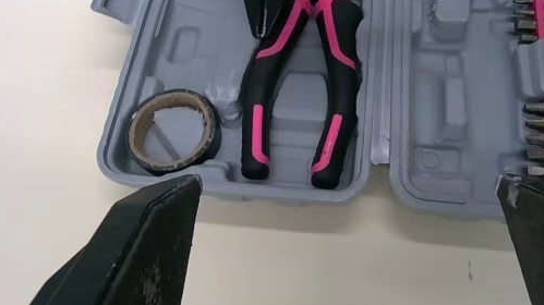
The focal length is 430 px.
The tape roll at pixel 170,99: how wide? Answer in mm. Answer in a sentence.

From the image, the width of the tape roll at pixel 170,99 is estimated at 41 mm.

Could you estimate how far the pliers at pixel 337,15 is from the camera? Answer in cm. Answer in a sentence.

The camera is separated from the pliers at pixel 337,15 by 21.0 cm.

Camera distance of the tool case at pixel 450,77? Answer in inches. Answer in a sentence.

The distance between the lens and the tool case at pixel 450,77 is 8.0 in.

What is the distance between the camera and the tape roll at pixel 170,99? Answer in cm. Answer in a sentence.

The range from the camera to the tape roll at pixel 170,99 is 20.1 cm.

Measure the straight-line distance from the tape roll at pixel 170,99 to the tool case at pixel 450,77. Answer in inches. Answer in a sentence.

The estimated distance from the tool case at pixel 450,77 to the tape roll at pixel 170,99 is 5.2 in.

